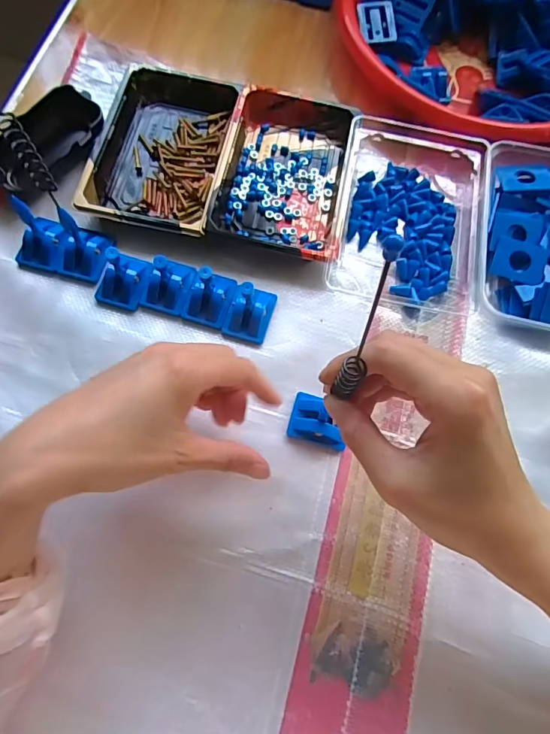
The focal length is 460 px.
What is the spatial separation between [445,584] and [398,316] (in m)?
0.198

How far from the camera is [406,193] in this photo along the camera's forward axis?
0.405 m

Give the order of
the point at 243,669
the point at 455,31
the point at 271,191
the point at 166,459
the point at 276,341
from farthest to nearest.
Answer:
the point at 455,31, the point at 271,191, the point at 276,341, the point at 243,669, the point at 166,459

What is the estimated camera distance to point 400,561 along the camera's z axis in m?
0.310

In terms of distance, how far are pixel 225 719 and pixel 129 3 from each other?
64.2cm

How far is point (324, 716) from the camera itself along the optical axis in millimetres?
277

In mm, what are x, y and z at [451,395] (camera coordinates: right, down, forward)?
(79, 13, 204)

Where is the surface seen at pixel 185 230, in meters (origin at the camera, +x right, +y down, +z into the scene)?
(-0.072, -0.110, 0.367)

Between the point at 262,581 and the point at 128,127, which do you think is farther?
the point at 128,127

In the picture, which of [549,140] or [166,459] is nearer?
[166,459]

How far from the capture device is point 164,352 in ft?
0.834

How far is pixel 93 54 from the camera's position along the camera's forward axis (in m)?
0.442

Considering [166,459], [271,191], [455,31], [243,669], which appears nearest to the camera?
[166,459]

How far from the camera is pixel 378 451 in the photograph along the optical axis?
0.229 metres

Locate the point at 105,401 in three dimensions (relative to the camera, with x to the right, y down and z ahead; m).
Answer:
(-0.086, 0.018, 0.231)

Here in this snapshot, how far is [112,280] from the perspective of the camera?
35.6cm

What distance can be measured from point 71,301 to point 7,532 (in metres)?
0.203

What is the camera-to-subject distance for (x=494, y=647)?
0.298 m

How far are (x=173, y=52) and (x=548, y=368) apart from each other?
0.473 metres

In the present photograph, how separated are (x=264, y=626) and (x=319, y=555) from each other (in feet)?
0.183

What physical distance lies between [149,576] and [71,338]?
18.6 cm

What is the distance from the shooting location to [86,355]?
35.1 cm

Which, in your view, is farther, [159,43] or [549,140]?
[159,43]
